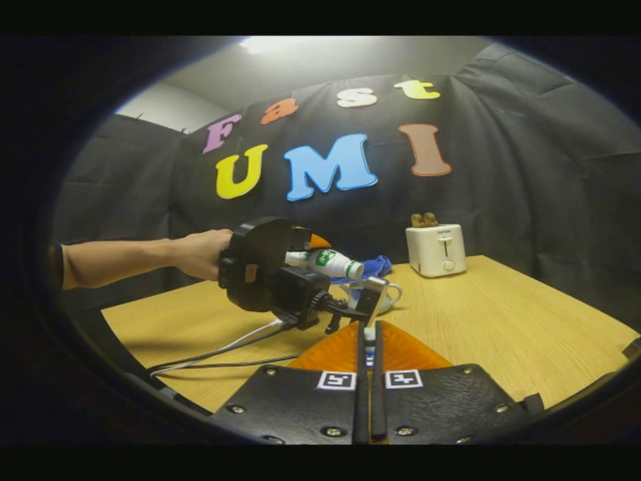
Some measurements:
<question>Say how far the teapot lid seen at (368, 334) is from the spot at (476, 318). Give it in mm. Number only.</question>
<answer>232</answer>
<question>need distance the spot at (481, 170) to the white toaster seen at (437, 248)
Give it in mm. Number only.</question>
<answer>478</answer>
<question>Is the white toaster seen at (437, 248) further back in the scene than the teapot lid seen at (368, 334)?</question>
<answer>yes</answer>
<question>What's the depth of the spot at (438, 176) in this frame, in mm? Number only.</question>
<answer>613</answer>
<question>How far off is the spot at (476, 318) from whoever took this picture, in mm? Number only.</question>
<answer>211</answer>
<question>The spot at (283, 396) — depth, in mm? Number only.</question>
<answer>49</answer>
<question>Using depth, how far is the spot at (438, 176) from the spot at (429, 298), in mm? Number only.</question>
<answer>531</answer>
